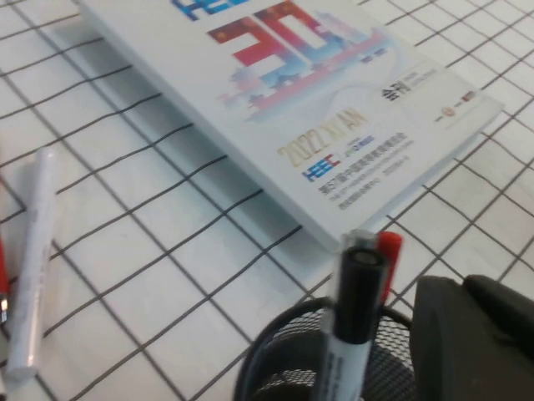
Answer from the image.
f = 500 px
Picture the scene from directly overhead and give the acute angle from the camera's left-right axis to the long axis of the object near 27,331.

81 degrees

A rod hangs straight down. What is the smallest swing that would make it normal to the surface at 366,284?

70 degrees

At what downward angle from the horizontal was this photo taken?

51 degrees

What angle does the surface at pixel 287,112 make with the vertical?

89 degrees

